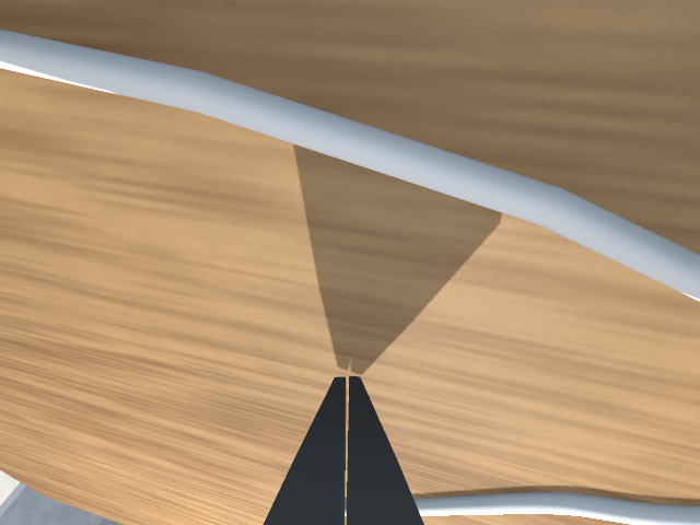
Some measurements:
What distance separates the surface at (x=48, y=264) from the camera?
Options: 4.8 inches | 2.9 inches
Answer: 4.8 inches
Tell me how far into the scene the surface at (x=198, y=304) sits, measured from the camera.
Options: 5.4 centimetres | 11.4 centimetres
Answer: 11.4 centimetres
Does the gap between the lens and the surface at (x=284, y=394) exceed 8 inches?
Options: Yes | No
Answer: No
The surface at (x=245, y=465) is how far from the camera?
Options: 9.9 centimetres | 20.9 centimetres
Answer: 20.9 centimetres
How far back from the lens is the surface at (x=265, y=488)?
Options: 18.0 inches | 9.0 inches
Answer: 9.0 inches
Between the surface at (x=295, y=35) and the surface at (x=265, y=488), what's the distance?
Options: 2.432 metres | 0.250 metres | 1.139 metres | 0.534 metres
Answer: 0.250 metres
